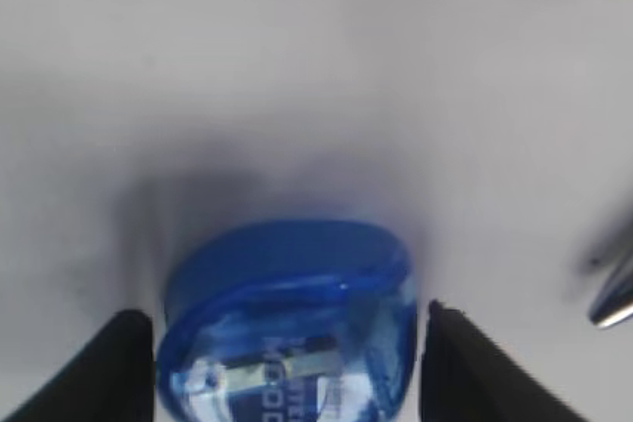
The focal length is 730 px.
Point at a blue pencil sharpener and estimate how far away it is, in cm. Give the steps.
Location: (289, 347)
Opposite edges: (163, 339), (414, 339)
Apparent size = 414 - 163 = 251 px
Real size ≈ 3.8 cm
Distance from the camera = focal length * real size / apparent size = 730 * 3.8 / 251 = 11.1 cm
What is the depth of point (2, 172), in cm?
11.0
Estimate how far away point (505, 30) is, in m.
0.10
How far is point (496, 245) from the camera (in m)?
0.12
